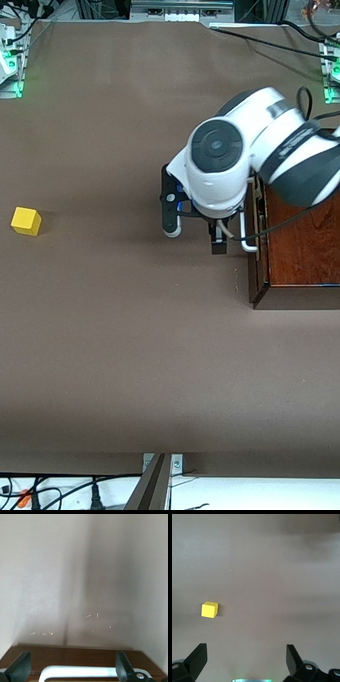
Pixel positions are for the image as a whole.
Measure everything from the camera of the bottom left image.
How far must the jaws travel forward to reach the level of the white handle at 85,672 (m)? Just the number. 0.061
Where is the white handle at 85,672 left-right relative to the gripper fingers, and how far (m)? right: 0.015
